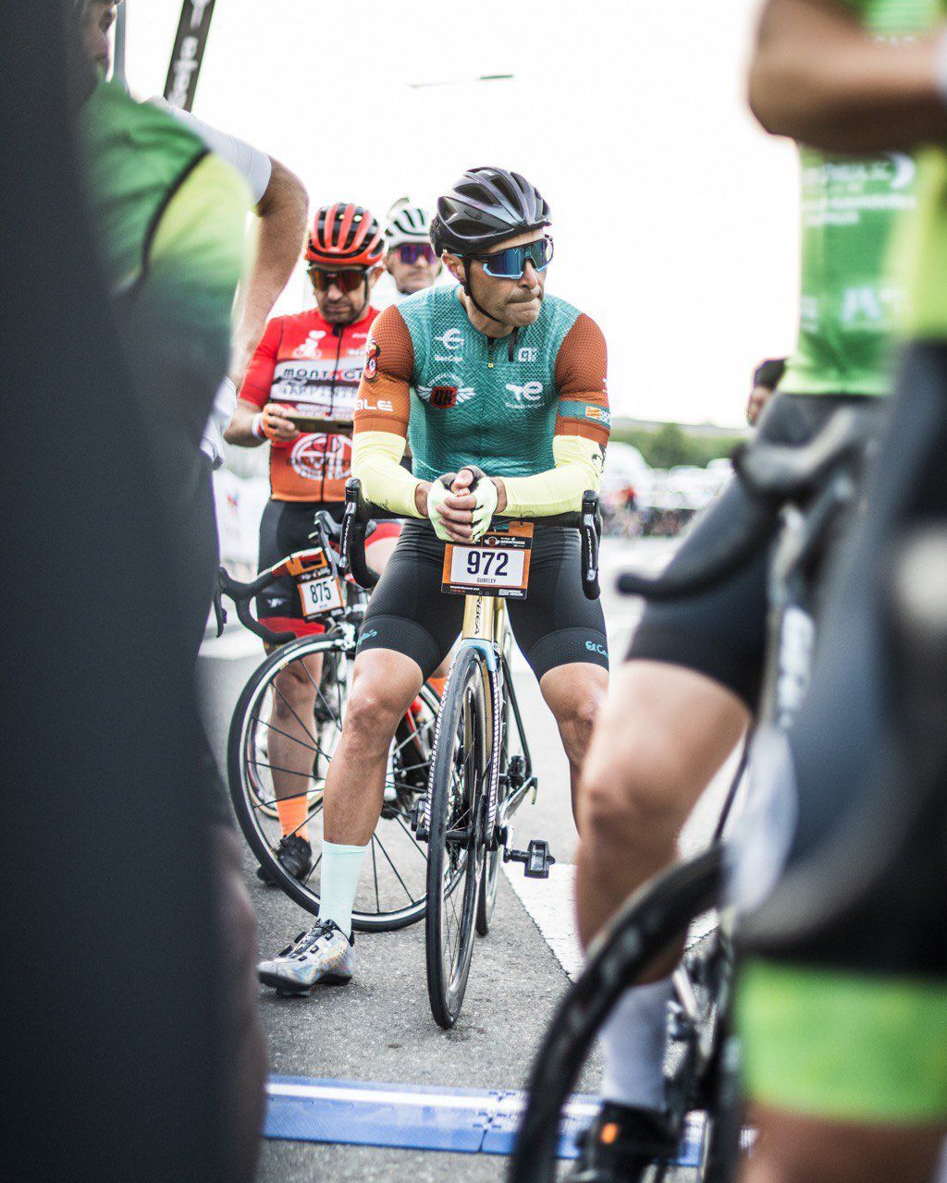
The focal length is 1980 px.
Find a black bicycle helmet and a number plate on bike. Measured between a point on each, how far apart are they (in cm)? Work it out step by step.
Black bicycle helmet: at (486, 211), depth: about 377.4 cm
Number plate on bike: at (490, 563), depth: about 373.6 cm
Difference in the image plane: about 67.2 cm
Depth difference = 377.4 - 373.6 = 3.8 cm
Straight-line distance = sqrt(difference in the image plane^2 + depth difference^2) = sqrt(67.2^2 + 3.8^2) = 67.3 cm
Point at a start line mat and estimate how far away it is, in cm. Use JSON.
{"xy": [421, 1115], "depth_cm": 317.6}
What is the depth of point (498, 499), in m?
3.735
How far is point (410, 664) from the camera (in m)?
3.714
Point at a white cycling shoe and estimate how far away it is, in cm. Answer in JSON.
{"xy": [312, 961], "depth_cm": 367.5}
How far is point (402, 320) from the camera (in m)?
3.883
